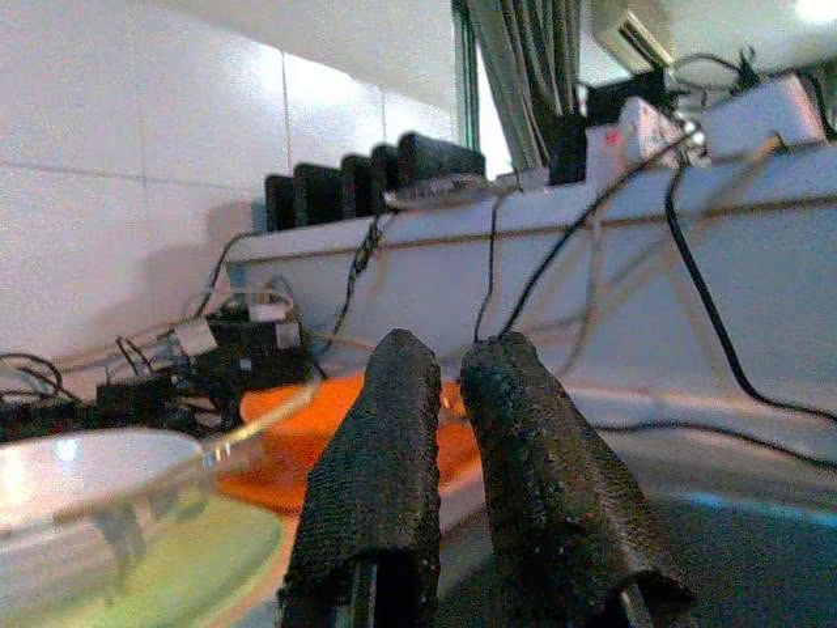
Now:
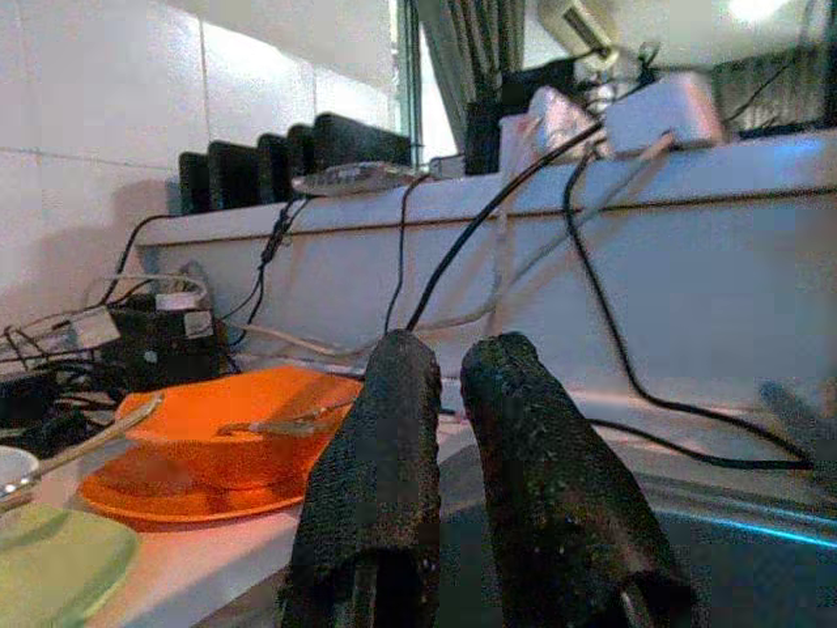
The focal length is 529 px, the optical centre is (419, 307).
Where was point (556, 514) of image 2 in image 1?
on the gripper
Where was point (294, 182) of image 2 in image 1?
[387, 197]
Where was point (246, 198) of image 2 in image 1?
[329, 215]
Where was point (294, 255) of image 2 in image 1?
[381, 267]
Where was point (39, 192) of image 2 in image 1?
[144, 215]
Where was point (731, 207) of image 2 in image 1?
out of view
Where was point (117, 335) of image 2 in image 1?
[214, 344]
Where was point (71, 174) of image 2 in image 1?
[170, 197]
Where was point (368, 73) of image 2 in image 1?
[433, 96]
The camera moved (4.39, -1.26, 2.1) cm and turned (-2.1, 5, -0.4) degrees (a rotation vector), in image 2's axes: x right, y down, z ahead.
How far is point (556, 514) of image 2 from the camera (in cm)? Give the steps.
In image 1: it moves with the camera, so can't triangulate
Estimated depth ≈ 6.1 cm
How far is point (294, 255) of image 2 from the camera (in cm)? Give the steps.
In image 1: (381, 267)
Lens distortion: small
Corrected for the turn = (381, 267) rotated by (2.1, -5, 0.4) degrees = (334, 246)
Parallax in x = 334 − 294 = 40 px
Pixels from centre = 334 − 419 = -85 px
Depth = (focal length × move right − pixels from centre × move ahead) ÷ parallax = (529 × 4.39 − (-85) × 2.1) ÷ 40 = (2322.31 − (-178.5)) ÷ 40 = 2500.81 ÷ 40 = 62.5 cm
